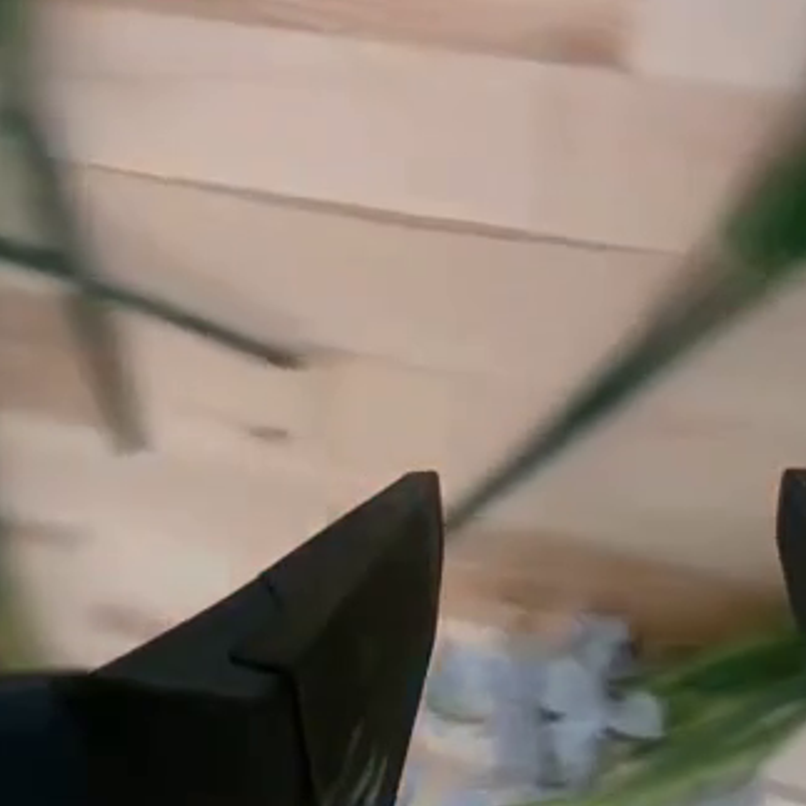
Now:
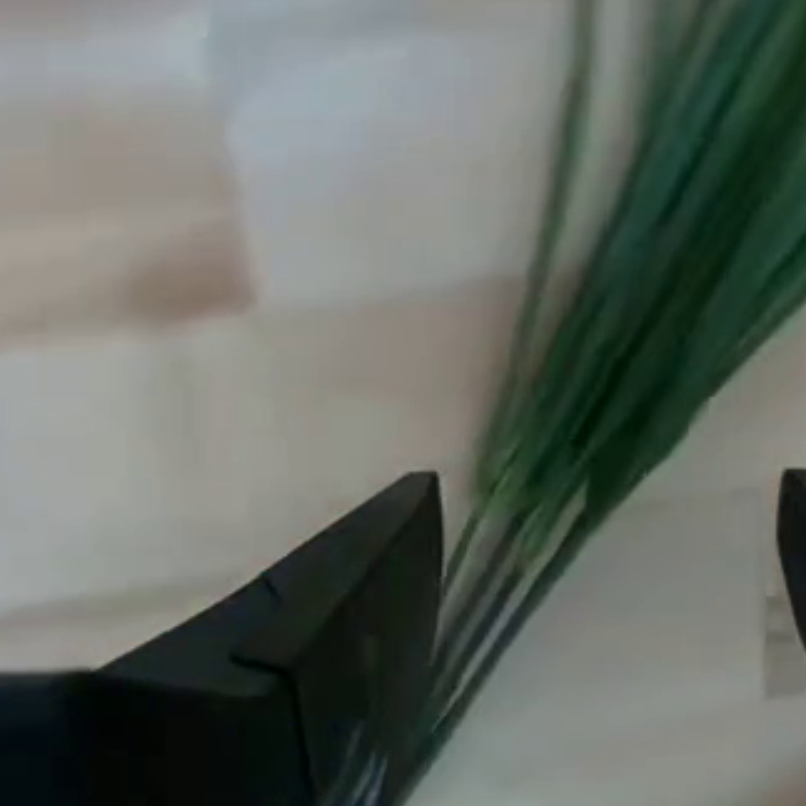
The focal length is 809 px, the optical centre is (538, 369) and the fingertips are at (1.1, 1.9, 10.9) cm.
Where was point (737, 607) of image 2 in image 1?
out of view
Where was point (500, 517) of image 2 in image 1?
[732, 255]
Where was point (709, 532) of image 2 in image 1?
out of view
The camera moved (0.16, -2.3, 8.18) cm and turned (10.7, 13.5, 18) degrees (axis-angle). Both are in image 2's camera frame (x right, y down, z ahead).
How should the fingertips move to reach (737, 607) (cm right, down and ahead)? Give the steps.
In image 1: out of view, so can't triangulate
Depth ≈ 16.1 cm
Right of the camera = (x − centre x) × depth ÷ focal length = (737 − 538) × 16.1 ÷ 809 = 4.0 cm
Down from the camera = (y − centre y) × depth ÷ focal length = (607 − 369) × 16.1 ÷ 809 = 4.7 cm
Offset = (right, down, depth) − fingertips = (4.0, 4.7, 16.1) − (1.1, 1.9, 10.9) = (2.9, 2.8, 5.2) cm
Between the fingers? no
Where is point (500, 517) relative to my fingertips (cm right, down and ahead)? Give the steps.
In image 1: (732, 255)
Lens distortion: small
Corrected for the turn = (732, 255) rotated by (-10.7, -13.5, -18) degrees = (519, 383)
Parallax in y = 383 − 517 = -134 px
Pixels from centre = 383 − 369 = 14 px
Depth = (focal length × move down − pixels from centre × move ahead) ÷ parallax = (809 × (-2.3) − 14 × 8.18) ÷ (-134) = (-1860.7 − 114.52) ÷ (-134) = -1975.22 ÷ (-134) = 14.7 cm
Right of the camera = (x − centre x) × depth ÷ focal length = (500 − 538) × 14.7 ÷ 809 = -0.7 cm
Down from the camera = (y − centre y) × depth ÷ focal length = (517 − 369) × 14.7 ÷ 809 = 2.7 cm
Offset = (right, down, depth) − fingertips = (-0.7, 2.7, 14.7) − (1.1, 1.9, 10.9) = (-1.8, 0.8, 3.8) cm
Between the fingers? no
